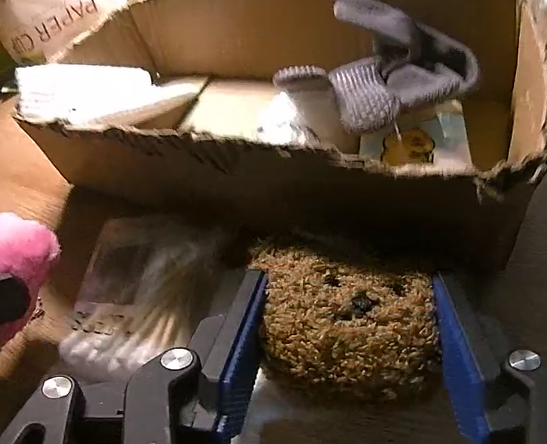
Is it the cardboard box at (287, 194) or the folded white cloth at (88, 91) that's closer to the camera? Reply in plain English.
The cardboard box sits closer.
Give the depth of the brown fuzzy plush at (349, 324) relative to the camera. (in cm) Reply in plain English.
Close to 10.1 centimeters.
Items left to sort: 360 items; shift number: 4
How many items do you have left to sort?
360 items
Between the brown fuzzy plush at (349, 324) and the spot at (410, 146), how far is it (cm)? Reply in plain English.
I get 8.6 centimeters.
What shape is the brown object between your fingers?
It is a chunky, rounded block.
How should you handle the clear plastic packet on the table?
Grip gently; avoid tearing it.
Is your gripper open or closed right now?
Your gripper is partly open, with its fingers on either side of a brown fuzzy object.
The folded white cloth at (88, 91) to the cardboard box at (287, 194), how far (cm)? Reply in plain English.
I get 16.2 centimeters.
